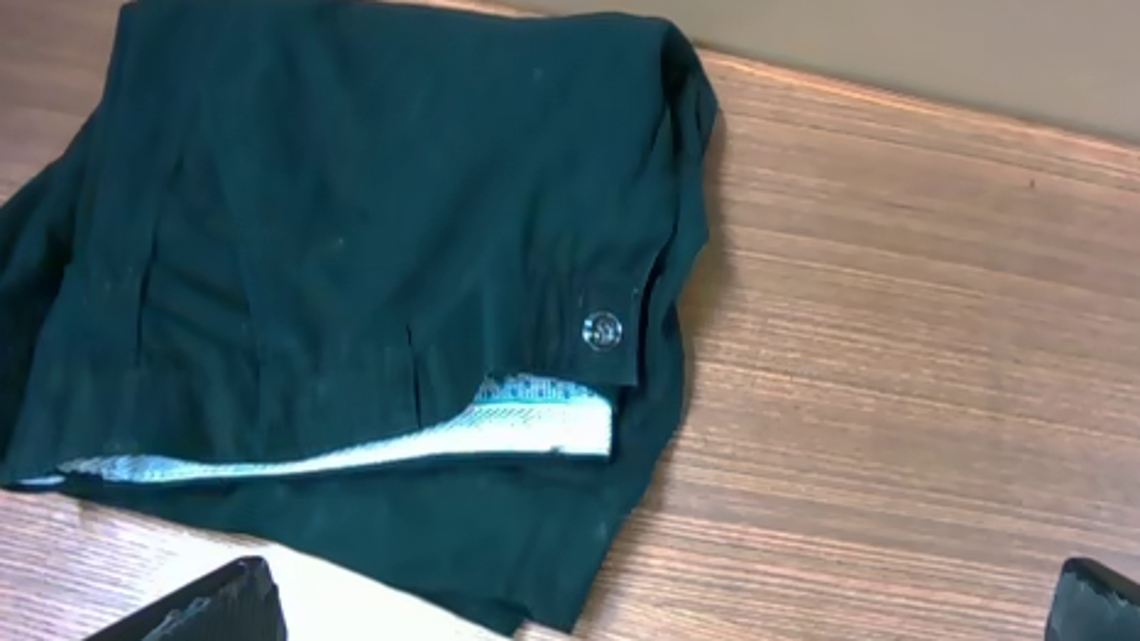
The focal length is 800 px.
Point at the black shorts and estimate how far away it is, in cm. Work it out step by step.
Position in the image: (353, 243)
Edge pixels: (45, 169), (684, 357)
Apparent span = sqrt((684 - 45)**2 + (357 - 169)**2) = 666 px
Actual span ~ 29.3 cm
Distance = focal length * actual span / apparent span = 800 * 29.3 / 666 = 35.2 cm
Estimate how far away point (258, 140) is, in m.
0.34
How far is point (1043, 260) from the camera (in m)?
0.39
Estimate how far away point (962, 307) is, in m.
0.37
